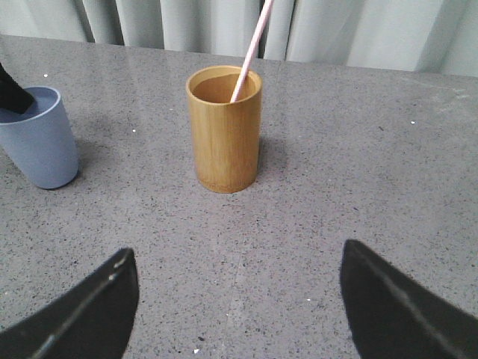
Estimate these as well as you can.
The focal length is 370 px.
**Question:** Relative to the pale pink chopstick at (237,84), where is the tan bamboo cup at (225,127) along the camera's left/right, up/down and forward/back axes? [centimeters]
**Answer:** left 1.3 centimeters; down 5.2 centimeters; back 3.5 centimeters

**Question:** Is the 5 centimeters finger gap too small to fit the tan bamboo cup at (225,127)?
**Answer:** yep

